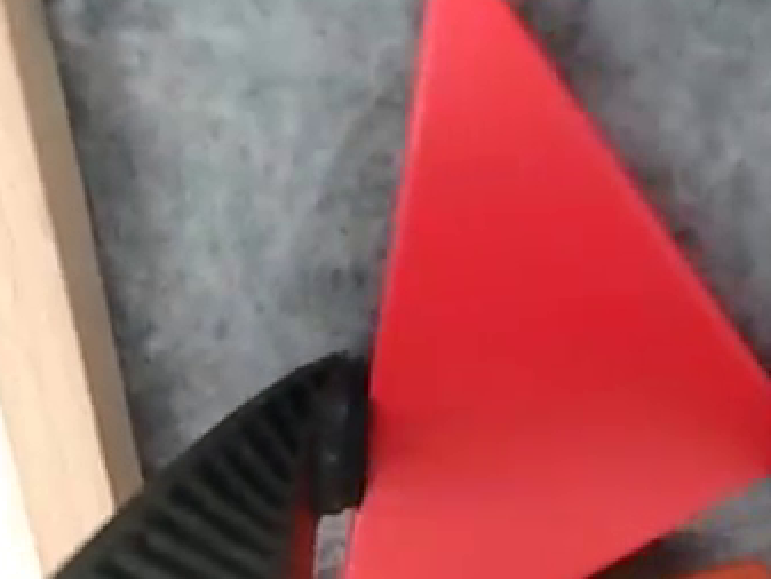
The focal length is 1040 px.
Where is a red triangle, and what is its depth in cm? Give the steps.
Location: (573, 399)
Endpoints: (381, 317), (763, 371)
Apparent span = √((763 − 381)² + (371 − 317)²) = 386 px
Physical span ≈ 4.1 cm
Depth = focal length × physical span ÷ apparent span = 1040 × 4.1 ÷ 386 = 11.0 cm
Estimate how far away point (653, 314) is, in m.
0.107
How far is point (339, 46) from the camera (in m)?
0.106
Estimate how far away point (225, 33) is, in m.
0.106
